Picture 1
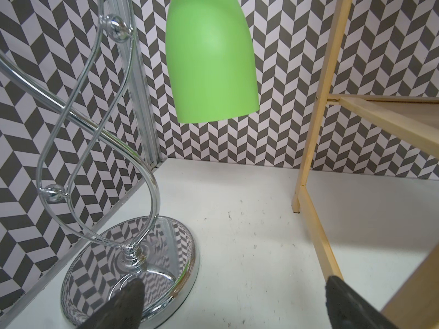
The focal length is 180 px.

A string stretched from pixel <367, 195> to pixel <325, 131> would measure 159 mm.
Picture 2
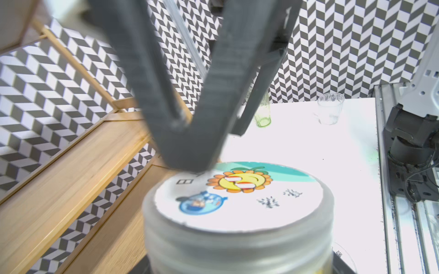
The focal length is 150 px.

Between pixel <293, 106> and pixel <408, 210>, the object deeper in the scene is pixel <293, 106>.
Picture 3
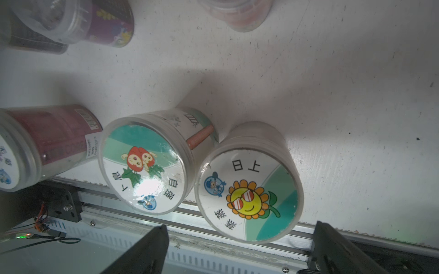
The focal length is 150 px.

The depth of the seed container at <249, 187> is 98 mm.
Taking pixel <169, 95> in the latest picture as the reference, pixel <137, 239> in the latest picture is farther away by 73 mm.
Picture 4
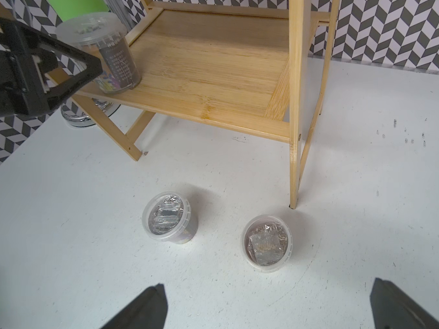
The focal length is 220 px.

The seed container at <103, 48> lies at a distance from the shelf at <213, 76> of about 126 mm.
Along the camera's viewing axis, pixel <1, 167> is 556 mm out.
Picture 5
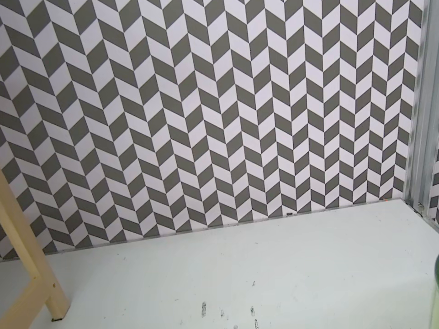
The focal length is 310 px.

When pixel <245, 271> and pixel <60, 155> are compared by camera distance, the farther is pixel <60, 155>.
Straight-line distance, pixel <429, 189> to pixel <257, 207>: 297 mm.
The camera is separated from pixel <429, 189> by 461 mm.
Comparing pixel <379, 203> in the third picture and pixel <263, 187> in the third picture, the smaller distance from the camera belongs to pixel <263, 187> in the third picture.
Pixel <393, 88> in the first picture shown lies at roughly 392 mm from the camera.
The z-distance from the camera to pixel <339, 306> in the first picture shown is 71 mm.
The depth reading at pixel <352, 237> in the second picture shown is 302 mm.
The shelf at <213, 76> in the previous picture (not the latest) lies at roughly 289 mm from the camera.
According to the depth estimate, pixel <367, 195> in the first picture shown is 357 mm from the camera.
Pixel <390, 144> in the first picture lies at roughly 427 mm from the camera.
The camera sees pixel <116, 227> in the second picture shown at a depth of 309 mm.
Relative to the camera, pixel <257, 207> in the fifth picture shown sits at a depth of 512 mm.
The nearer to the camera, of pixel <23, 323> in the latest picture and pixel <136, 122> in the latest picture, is pixel <23, 323> in the latest picture.
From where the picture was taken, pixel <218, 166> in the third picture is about 98 mm away.
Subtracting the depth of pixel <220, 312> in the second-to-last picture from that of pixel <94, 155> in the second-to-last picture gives 211 mm.
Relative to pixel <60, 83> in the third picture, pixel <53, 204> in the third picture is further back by 55 mm.
